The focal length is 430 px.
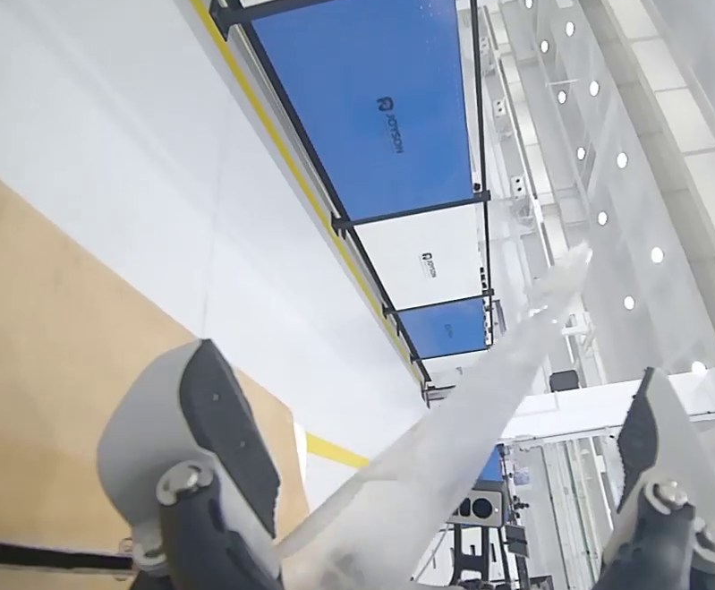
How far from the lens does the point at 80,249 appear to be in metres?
0.193

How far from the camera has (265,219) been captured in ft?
7.221

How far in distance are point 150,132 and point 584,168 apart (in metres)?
6.968

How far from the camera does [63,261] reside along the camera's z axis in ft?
0.602

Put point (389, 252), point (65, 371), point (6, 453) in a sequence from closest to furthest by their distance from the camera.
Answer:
point (6, 453)
point (65, 371)
point (389, 252)

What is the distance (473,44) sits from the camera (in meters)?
2.091

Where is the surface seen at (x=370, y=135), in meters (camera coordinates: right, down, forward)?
(0.085, -0.914, 2.606)

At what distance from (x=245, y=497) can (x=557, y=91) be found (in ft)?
27.930

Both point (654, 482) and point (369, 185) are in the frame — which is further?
point (369, 185)

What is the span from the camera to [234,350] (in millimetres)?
1724

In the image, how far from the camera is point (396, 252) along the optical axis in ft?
11.487

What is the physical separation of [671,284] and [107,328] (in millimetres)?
6653

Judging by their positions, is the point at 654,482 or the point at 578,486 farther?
the point at 578,486

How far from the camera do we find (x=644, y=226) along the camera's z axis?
18.199 feet

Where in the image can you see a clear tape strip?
(480, 407)

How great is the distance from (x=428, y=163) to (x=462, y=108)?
1.347 feet

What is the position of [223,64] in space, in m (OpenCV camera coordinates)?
(-0.575, -0.991, 2.074)

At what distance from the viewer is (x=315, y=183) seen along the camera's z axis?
2.976 metres
